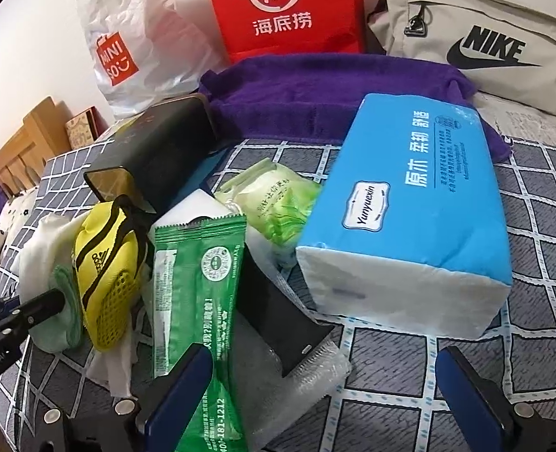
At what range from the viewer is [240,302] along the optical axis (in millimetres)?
133

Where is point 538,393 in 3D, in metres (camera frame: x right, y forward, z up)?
(0.120, 0.076, -0.075)

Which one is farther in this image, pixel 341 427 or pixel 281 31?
pixel 281 31

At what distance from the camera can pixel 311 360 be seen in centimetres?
11.9

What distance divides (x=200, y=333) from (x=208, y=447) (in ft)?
0.179

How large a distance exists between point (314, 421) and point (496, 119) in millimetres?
356

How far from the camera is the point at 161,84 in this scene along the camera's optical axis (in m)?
0.439

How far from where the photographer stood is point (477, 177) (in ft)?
0.366

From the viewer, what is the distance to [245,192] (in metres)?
0.191

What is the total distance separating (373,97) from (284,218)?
0.111 metres

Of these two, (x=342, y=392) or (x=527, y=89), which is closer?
(x=342, y=392)

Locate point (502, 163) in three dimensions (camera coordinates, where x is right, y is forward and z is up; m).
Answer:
(0.190, 0.193, 0.063)

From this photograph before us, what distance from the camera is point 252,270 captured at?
13.9 cm

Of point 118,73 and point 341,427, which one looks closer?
point 341,427

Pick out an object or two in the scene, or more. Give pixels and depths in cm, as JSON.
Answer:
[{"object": "beige Nike bag", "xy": [481, 41], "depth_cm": 26.2}, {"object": "green sachet", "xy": [197, 304], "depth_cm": 12.8}, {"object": "purple towel", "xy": [317, 88], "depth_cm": 35.3}, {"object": "blue tissue pack", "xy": [411, 210], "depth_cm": 10.6}]

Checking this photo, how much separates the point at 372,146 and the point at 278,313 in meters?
0.097

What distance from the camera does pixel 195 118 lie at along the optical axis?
259 millimetres

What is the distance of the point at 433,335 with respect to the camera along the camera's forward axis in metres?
0.119
